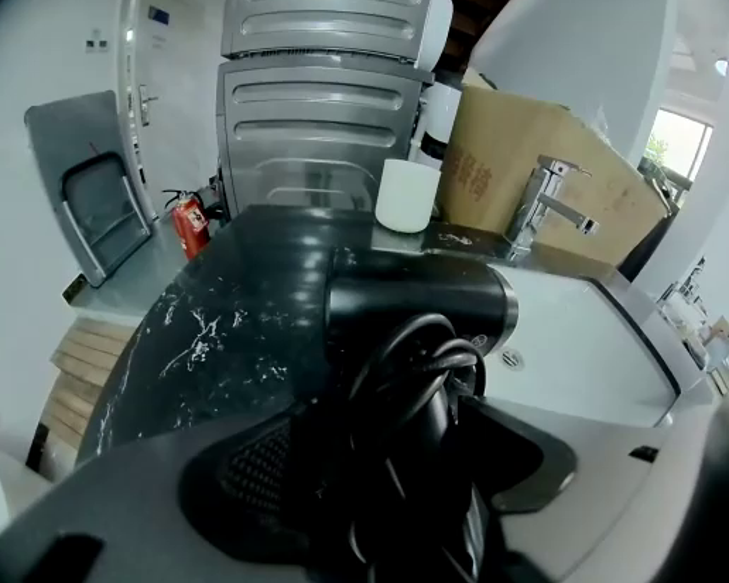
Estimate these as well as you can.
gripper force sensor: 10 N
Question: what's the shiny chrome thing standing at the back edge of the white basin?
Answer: a faucet

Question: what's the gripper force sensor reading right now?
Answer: the gripper force sensor reads 10 n.

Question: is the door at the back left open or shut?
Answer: it looks shut.

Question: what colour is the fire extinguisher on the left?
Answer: the fire extinguisher is red.

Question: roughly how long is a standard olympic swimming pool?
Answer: 50 metres

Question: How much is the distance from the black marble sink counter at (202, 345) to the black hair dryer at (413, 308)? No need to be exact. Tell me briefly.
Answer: It comes to 154 millimetres.

